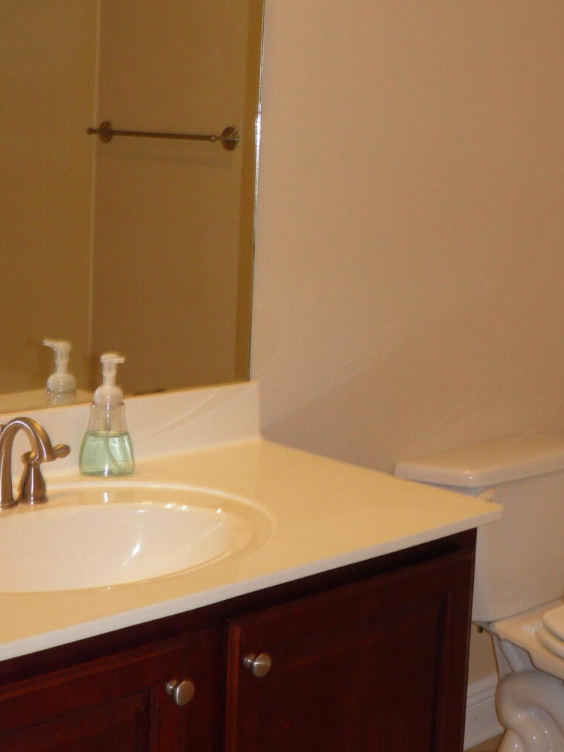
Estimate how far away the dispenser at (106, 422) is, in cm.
212.4
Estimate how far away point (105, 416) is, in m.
2.089
